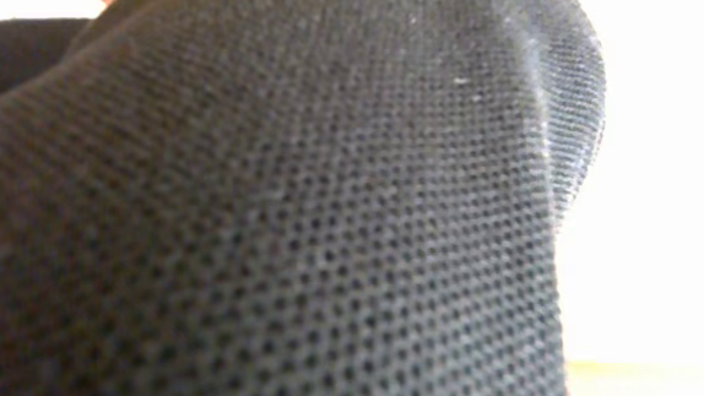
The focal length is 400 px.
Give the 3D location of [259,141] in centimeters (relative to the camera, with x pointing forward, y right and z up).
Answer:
(6.3, -1.4, 0.9)

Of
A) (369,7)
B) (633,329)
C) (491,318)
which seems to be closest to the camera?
(491,318)

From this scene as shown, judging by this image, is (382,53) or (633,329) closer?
(382,53)

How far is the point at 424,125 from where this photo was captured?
7.2 cm

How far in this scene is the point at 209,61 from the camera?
0.223 feet

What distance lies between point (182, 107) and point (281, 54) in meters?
0.020

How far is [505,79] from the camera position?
0.081 meters

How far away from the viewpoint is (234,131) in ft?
0.207

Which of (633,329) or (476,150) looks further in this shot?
(633,329)

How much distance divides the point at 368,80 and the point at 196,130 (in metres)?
0.031

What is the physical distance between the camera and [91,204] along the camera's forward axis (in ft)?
0.187

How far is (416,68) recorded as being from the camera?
77mm

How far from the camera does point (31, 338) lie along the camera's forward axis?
0.052 m

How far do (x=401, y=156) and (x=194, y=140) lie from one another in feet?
0.109

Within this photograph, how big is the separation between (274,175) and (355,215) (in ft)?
0.045

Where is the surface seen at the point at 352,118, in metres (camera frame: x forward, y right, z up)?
(0.068, 0.000, 0.014)

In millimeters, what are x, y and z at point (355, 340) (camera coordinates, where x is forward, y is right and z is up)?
(54, 0, -19)

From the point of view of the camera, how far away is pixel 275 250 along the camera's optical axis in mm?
57

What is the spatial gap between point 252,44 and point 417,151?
3.5 centimetres

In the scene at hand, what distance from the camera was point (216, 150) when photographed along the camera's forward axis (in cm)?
6.2

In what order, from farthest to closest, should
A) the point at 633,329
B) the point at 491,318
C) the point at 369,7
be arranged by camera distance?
the point at 633,329 → the point at 369,7 → the point at 491,318

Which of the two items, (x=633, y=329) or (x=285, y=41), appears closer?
(x=285, y=41)

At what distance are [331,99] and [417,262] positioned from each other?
31mm
